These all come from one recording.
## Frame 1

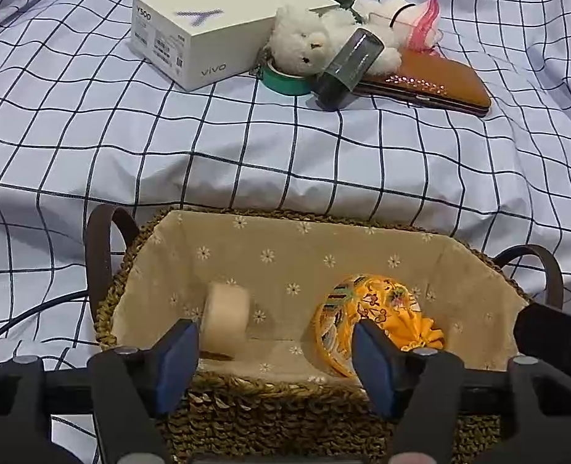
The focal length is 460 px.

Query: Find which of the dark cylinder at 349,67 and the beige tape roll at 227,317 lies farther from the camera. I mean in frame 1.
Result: dark cylinder
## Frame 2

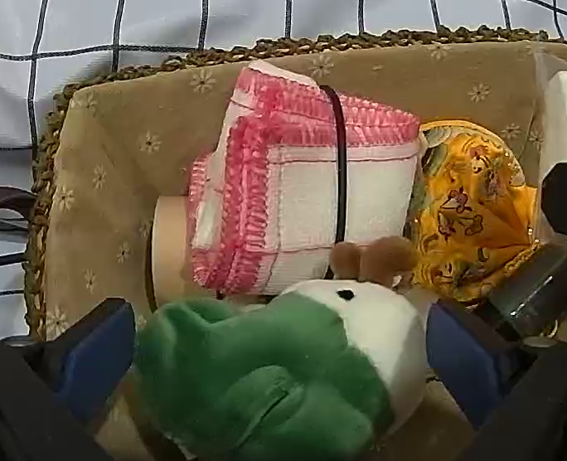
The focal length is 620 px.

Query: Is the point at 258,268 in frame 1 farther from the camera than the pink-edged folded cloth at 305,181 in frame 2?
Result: Yes.
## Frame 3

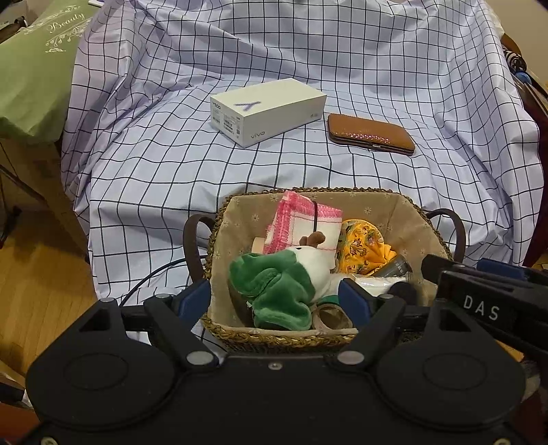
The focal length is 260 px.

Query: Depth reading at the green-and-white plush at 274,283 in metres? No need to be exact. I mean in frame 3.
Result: 0.19
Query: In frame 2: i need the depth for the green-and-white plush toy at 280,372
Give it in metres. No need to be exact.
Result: 0.15
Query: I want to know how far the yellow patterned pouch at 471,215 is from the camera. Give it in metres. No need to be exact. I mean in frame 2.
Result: 0.24
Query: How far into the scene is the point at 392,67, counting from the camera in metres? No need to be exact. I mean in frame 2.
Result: 0.24
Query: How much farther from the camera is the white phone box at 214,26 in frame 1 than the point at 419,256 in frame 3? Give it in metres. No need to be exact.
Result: 0.08
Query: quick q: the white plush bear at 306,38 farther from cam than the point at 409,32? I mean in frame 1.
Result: No.
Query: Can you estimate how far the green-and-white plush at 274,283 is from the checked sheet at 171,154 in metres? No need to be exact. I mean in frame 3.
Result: 0.27
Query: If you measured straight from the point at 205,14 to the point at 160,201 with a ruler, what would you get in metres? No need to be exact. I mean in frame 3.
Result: 0.49
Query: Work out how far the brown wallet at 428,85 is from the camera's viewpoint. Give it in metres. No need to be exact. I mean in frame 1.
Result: 0.40
